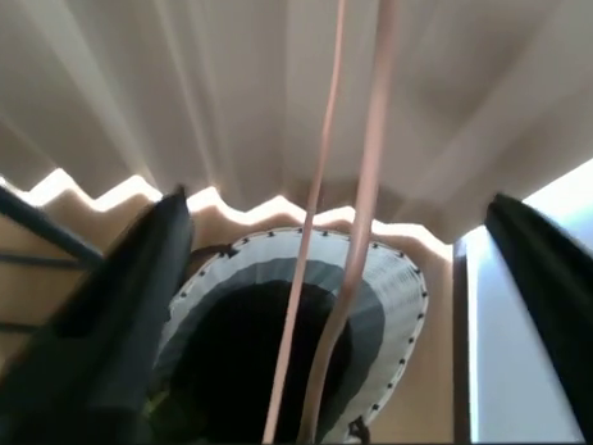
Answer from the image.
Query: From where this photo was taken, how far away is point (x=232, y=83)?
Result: 65.2cm
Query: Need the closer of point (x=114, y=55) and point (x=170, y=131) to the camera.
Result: Point (x=114, y=55)
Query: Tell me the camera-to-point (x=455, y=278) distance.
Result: 104.8cm
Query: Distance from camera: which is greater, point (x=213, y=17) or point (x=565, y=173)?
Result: Point (x=565, y=173)
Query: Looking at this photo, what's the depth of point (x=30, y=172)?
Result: 97.7cm
